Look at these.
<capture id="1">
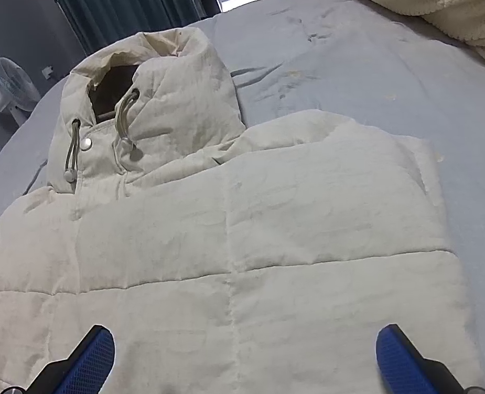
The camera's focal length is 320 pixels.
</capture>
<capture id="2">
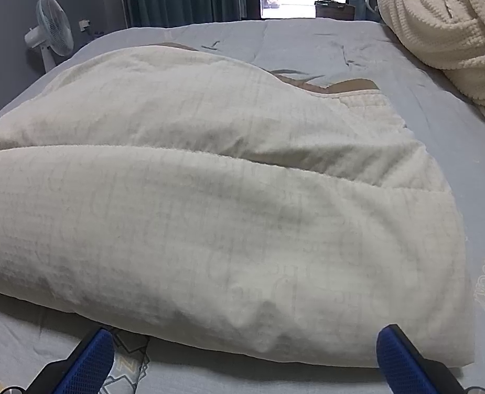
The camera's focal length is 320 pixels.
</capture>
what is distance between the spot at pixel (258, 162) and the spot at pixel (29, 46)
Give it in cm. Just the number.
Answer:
203.7
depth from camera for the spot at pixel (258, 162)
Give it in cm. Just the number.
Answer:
20.4
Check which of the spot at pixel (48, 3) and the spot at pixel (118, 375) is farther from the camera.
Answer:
spot at pixel (48, 3)
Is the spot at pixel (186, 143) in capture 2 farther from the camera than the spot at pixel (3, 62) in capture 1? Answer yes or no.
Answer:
No.
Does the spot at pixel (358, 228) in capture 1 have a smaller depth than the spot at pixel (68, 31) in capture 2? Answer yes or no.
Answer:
Yes.
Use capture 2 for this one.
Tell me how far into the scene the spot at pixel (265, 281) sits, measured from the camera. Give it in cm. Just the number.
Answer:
17.2
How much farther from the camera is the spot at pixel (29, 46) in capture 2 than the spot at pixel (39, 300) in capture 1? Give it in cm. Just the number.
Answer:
124.6
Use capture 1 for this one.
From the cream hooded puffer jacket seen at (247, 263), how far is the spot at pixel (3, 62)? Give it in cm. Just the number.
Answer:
198.1
